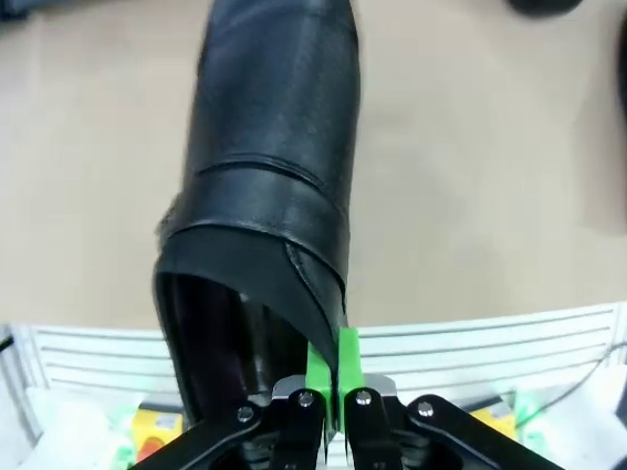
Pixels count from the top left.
<question>Tell me the distance from the viewpoint to pixel (111, 115). A rough figure will do.</question>
<answer>About 334 mm.</answer>
<question>need distance the black shoe located at (275, 133) to pixel (363, 225)
A rough figure will do.</question>
<answer>About 234 mm.</answer>
<question>Which of the two, the black shoe located at (275, 133) or pixel (514, 465), is further from the camera?</question>
<answer>The black shoe located at (275, 133).</answer>
<question>Which object has the greater depth, pixel (363, 225) or pixel (521, 439)?</question>
<answer>Pixel (521, 439).</answer>
<question>What depth would a depth sensor at the camera report for pixel (413, 137)? A rough figure will do.</question>
<answer>About 338 mm.</answer>
<question>How much distance separates the camera from pixel (451, 123)? A rough figure will do.</question>
<answer>About 335 mm.</answer>
<question>How far are pixel (514, 465) and pixel (451, 123) from each other? A rough figure will do.</question>
<answer>About 313 mm.</answer>
<question>Estimate the distance that separates pixel (149, 239) and pixel (413, 137). A rough figure will do.</question>
<answer>About 258 mm.</answer>
